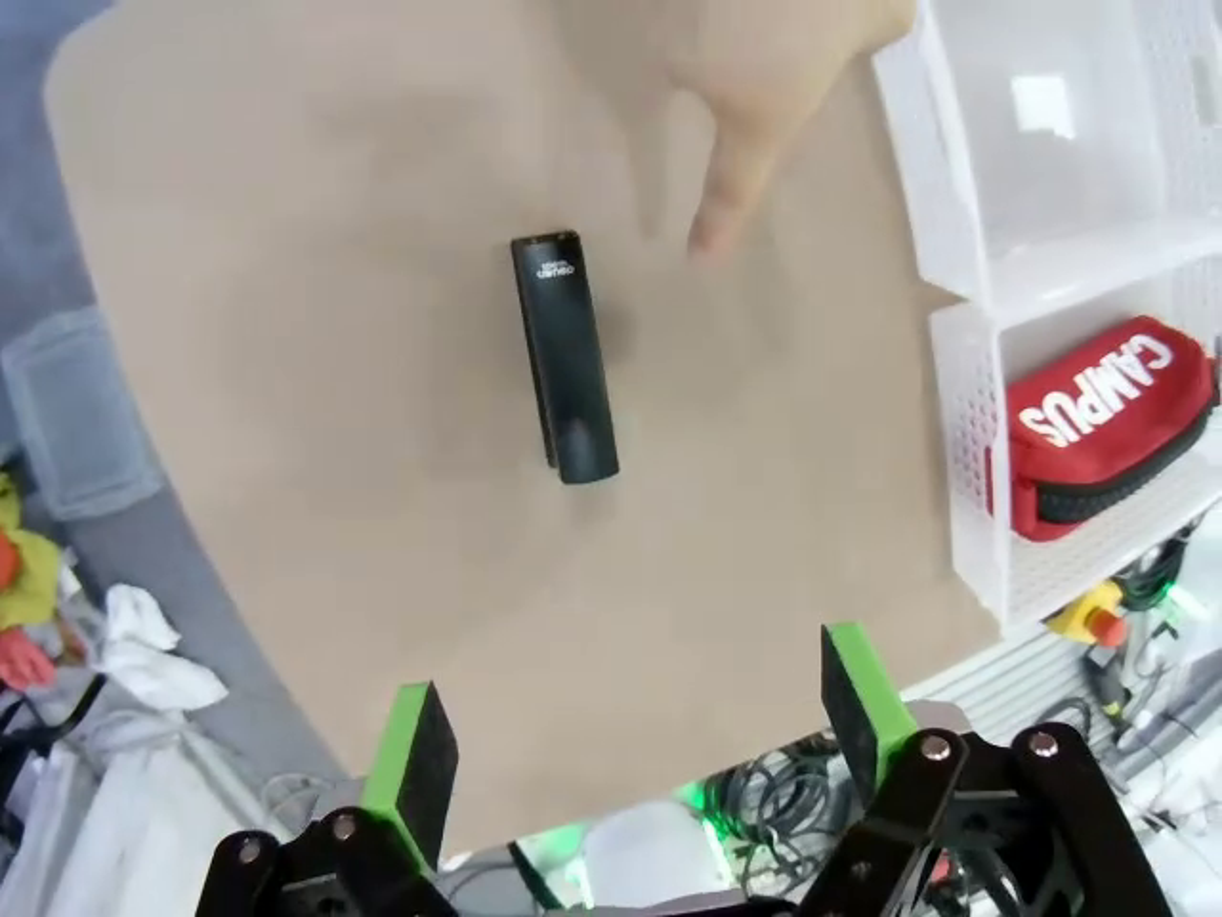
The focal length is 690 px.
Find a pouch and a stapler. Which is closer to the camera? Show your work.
Pouch: pixel (1116, 421), depth ≈ 36.5 cm
Stapler: pixel (564, 356), depth ≈ 30.1 cm
Compare the depths: 30.1 < 36.5
Answer: stapler
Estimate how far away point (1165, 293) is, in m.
0.413
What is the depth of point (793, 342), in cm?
37.0
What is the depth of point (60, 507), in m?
1.118
